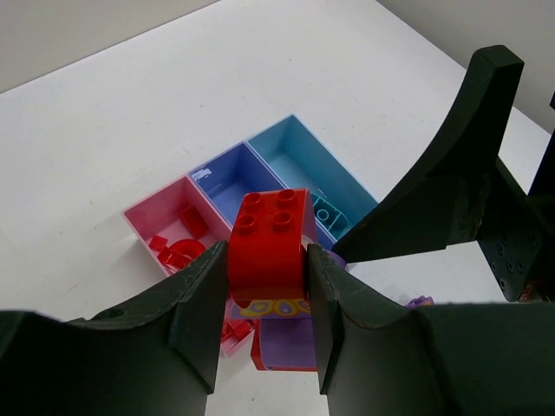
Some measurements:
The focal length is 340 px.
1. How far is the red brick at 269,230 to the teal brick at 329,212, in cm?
25.4 centimeters.
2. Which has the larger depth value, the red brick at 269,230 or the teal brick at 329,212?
The teal brick.
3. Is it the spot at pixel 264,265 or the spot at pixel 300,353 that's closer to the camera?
The spot at pixel 264,265.
